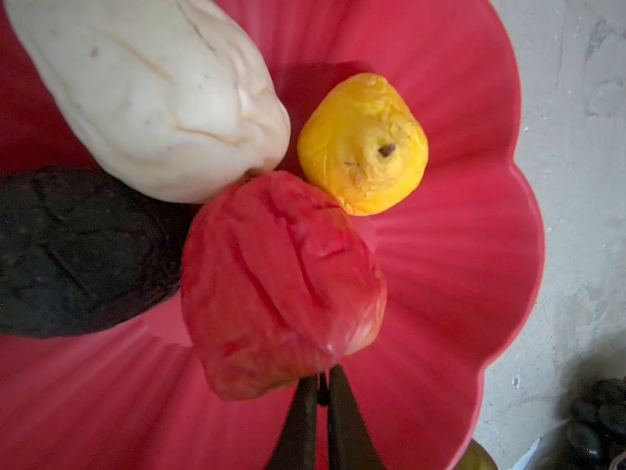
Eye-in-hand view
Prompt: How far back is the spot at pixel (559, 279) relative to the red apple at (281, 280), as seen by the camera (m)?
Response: The range offset of the spot at pixel (559, 279) beyond the red apple at (281, 280) is 0.103 metres.

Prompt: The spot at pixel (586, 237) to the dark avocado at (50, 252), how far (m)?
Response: From the spot at pixel (586, 237) to the dark avocado at (50, 252) it is 0.292 metres.

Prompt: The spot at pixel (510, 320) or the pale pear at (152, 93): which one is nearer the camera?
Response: Of the spot at pixel (510, 320) and the pale pear at (152, 93), the one in front from the camera's view is the pale pear at (152, 93).

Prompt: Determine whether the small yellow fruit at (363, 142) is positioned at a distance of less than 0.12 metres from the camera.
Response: Yes

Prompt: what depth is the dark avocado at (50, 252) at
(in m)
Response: The distance between the lens and the dark avocado at (50, 252) is 0.080 metres.

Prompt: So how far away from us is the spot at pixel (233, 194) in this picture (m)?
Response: The depth of the spot at pixel (233, 194) is 0.090 metres.

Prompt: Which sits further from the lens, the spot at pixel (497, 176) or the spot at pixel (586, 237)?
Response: Of the spot at pixel (586, 237) and the spot at pixel (497, 176), the more remote from the camera is the spot at pixel (586, 237).

